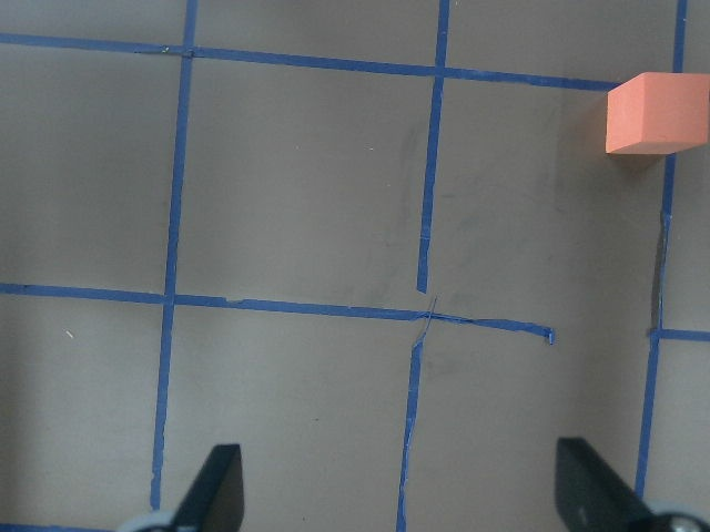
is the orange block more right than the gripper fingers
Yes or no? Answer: Yes.
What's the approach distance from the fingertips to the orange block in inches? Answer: The along-axis distance from the fingertips to the orange block works out to 12.1 inches.
